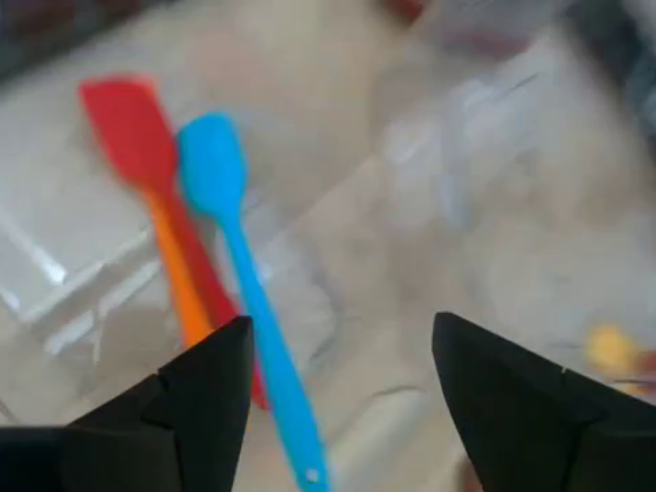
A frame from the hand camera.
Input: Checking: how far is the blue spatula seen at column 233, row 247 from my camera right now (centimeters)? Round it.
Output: 22 cm
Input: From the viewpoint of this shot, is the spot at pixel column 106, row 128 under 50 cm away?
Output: yes
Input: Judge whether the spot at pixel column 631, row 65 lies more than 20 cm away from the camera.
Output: yes
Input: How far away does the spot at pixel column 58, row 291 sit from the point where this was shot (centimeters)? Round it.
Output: 22 cm
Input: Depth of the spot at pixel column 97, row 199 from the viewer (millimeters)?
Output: 240 mm
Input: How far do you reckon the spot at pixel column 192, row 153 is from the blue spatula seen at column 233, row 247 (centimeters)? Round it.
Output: 6 cm
